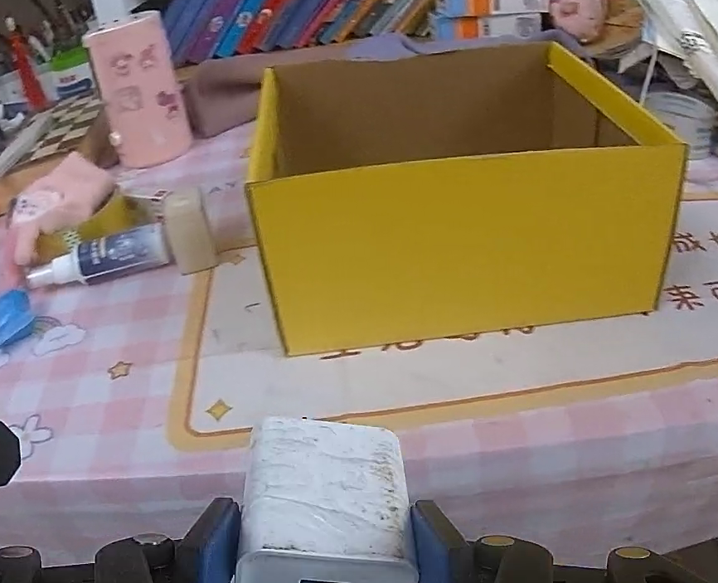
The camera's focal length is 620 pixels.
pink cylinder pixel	[138, 88]
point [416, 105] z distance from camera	0.487 m.
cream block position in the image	[192, 229]
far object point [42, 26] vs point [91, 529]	Point [42, 26].
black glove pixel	Not in the image.
